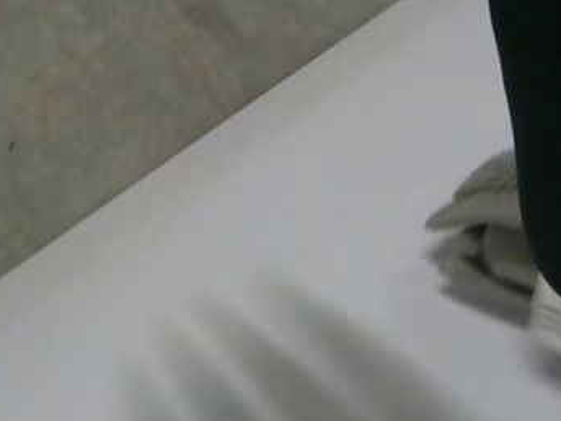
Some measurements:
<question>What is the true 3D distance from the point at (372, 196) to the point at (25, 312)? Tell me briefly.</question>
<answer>Looks like 29.4 cm.</answer>
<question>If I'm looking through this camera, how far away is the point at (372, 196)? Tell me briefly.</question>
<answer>Estimated at 35.9 cm.</answer>
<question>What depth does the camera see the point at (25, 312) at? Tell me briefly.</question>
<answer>About 49.1 cm from the camera.</answer>
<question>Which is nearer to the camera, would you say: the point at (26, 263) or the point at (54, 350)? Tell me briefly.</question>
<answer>The closer one is the point at (54, 350).</answer>
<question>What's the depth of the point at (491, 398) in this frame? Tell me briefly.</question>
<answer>Estimated at 20.9 cm.</answer>
